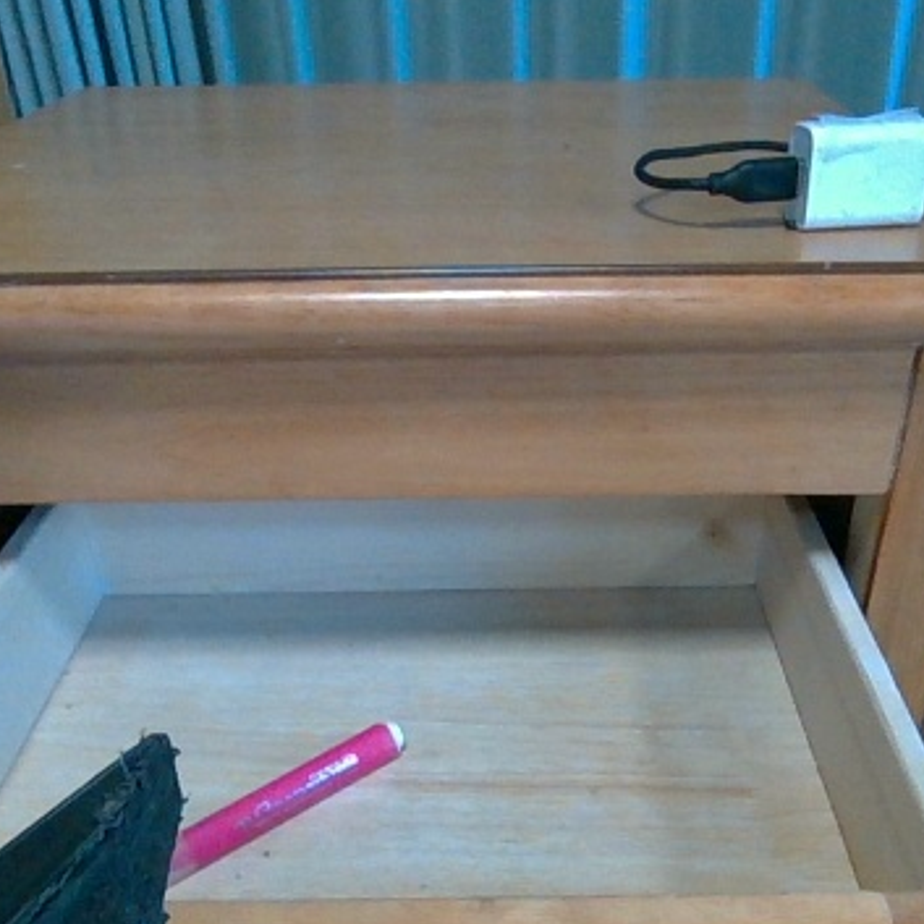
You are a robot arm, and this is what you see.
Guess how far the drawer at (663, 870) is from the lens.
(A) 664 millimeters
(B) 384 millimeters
(B) 384 millimeters
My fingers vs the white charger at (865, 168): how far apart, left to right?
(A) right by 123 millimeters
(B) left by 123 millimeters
(A) right by 123 millimeters
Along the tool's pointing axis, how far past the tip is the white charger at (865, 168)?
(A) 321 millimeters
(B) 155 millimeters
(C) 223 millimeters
(A) 321 millimeters
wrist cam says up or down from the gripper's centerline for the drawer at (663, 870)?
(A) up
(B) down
(B) down
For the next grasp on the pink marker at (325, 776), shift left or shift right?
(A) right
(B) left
(B) left
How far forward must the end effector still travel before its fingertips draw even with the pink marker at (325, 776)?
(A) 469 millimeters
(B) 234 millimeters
(B) 234 millimeters
